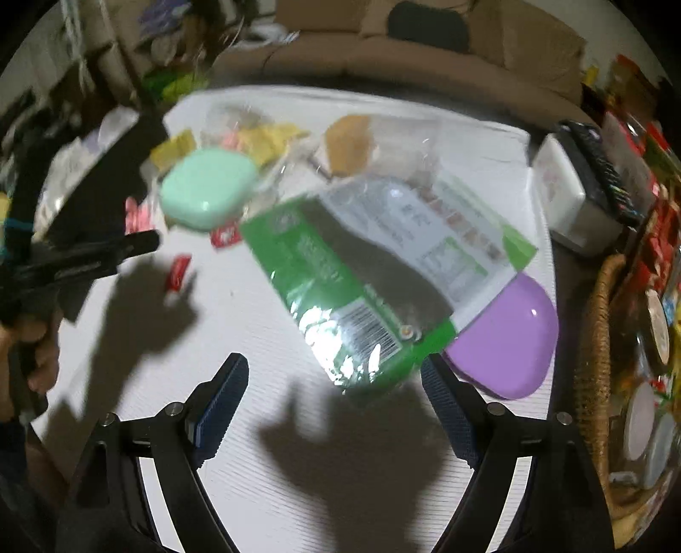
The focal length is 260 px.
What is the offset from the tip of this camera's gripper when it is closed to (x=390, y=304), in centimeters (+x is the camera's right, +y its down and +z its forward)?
(4.3, -1.9, 7.1)

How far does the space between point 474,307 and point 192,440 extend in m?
0.22

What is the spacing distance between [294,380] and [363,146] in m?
0.27

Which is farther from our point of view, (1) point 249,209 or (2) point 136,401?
(1) point 249,209

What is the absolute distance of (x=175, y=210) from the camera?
0.27 m

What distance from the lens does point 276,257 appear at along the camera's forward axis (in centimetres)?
22.2

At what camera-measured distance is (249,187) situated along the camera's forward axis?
294mm

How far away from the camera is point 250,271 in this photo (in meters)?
0.26

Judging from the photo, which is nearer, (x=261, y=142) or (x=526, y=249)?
(x=526, y=249)

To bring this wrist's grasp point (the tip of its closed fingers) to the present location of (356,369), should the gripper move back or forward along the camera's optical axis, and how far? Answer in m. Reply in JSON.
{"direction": "forward", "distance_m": 0.046}

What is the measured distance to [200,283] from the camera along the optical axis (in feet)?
0.83

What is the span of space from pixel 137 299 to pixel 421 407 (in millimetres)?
320

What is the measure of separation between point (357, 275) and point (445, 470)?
185 millimetres

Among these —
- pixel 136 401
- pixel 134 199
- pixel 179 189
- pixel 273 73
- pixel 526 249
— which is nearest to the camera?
pixel 136 401

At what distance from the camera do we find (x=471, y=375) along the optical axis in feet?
0.62

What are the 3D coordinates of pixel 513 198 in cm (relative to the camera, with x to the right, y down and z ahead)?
(25.3, -11.9, 29.1)

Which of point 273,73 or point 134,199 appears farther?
point 273,73

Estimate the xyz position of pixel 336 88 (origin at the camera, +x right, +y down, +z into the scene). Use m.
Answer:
(0.011, -0.748, 0.806)

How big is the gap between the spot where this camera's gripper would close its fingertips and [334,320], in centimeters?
6.5

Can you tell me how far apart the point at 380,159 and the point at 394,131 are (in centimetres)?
4.2

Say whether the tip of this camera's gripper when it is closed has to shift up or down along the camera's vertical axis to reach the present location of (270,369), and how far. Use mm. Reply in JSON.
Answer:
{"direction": "down", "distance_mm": 38}

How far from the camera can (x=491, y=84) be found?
2.016 ft

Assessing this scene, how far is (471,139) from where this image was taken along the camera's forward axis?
1.135 feet

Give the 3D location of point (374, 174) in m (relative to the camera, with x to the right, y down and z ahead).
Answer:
(0.048, -0.126, 0.285)

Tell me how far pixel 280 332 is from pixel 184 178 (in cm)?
22.8

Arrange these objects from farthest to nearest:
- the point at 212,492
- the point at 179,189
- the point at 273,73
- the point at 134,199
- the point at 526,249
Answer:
the point at 273,73, the point at 134,199, the point at 179,189, the point at 526,249, the point at 212,492

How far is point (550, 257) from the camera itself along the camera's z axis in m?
0.24
